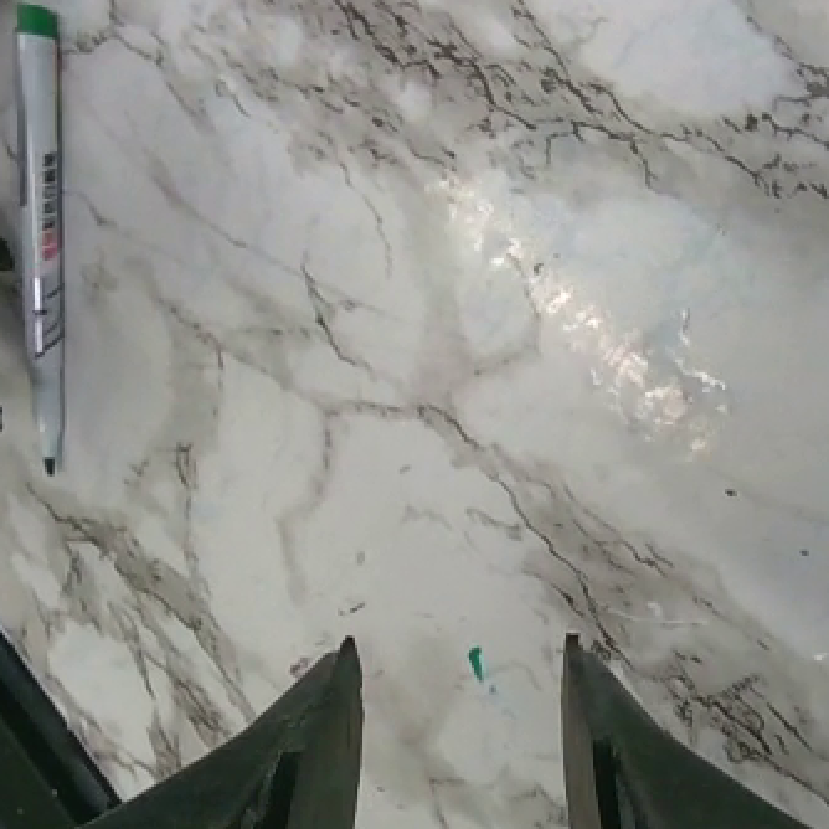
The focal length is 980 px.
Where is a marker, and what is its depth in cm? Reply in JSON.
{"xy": [38, 26], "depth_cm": 27.0}
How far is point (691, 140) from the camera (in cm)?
18.9
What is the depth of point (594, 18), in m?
0.194
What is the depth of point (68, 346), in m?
0.301
